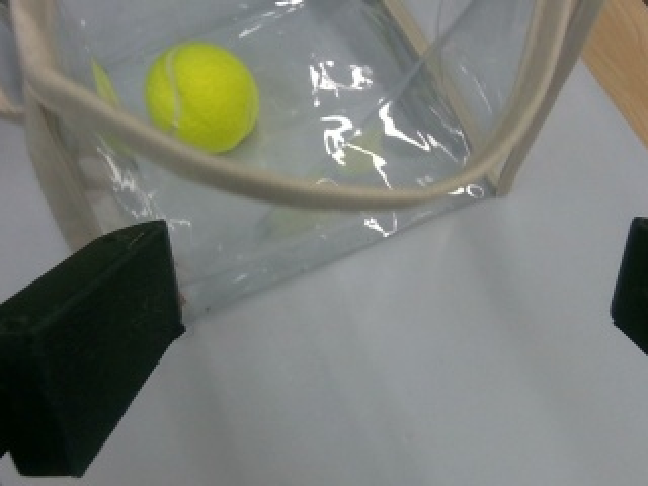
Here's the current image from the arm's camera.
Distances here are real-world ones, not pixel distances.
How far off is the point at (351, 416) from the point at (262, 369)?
2.4 inches.
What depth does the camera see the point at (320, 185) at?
11.8 inches.
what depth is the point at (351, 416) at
10.4 inches.
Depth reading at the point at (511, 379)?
10.4 inches.
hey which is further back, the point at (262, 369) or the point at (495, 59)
The point at (495, 59).
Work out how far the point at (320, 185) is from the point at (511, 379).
6.9 inches.
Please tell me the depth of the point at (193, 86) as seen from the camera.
10.3 inches.
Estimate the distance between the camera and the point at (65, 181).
5.8 inches.
